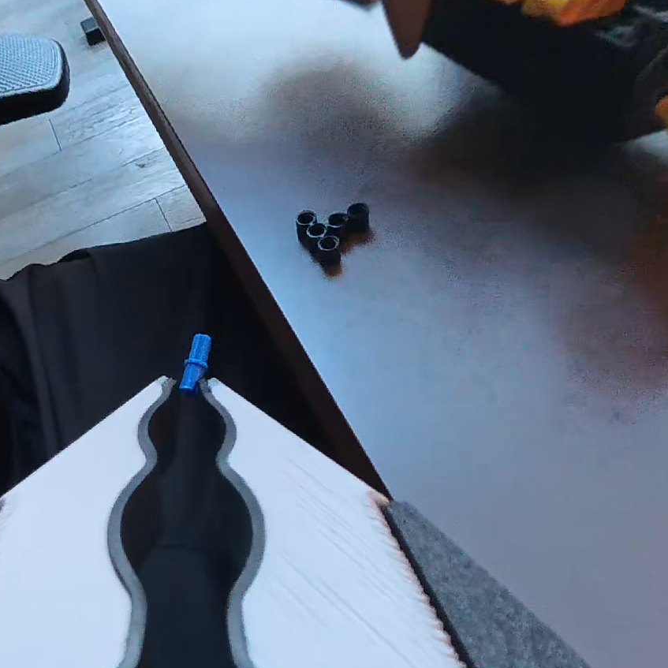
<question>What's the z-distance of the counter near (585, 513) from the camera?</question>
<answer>About 0.171 metres.</answer>
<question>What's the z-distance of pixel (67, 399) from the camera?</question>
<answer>About 0.308 metres.</answer>
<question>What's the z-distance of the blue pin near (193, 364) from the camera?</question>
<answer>About 0.150 metres.</answer>
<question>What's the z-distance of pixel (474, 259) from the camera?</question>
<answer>About 0.232 metres.</answer>
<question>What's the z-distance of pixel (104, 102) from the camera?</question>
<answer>About 1.680 metres.</answer>
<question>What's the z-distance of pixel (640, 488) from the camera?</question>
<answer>About 0.175 metres.</answer>
